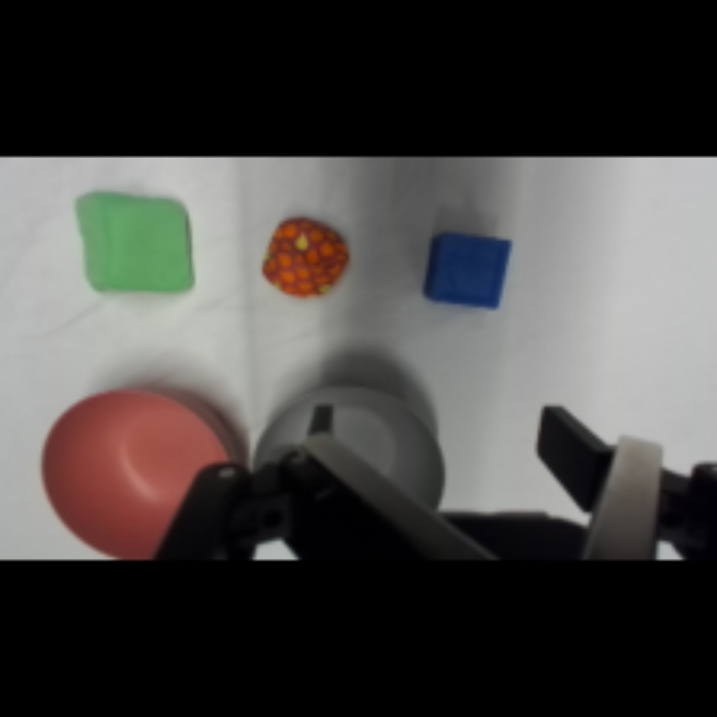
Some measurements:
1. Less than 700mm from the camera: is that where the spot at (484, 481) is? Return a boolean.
true
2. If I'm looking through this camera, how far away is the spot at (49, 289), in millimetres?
368mm
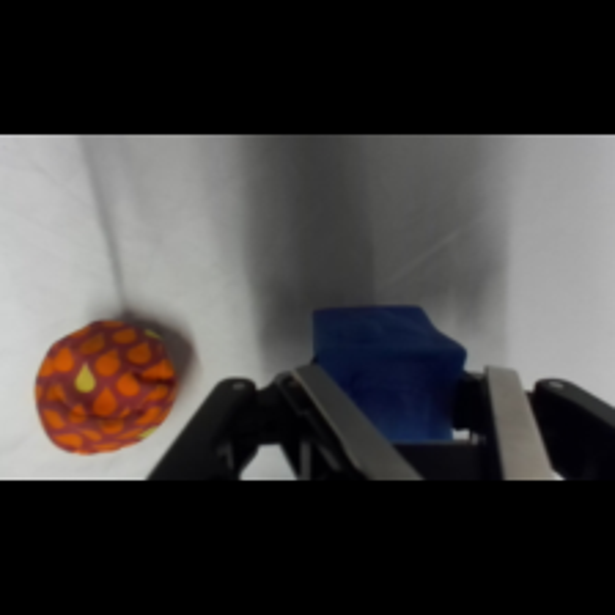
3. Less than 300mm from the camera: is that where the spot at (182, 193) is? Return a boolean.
true
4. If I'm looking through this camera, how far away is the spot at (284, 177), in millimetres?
173mm
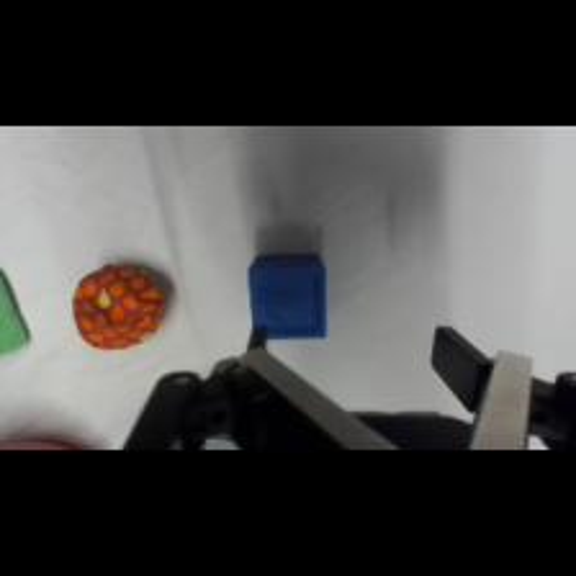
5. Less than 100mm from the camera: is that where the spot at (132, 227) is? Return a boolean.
false
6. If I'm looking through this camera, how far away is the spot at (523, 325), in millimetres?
274mm
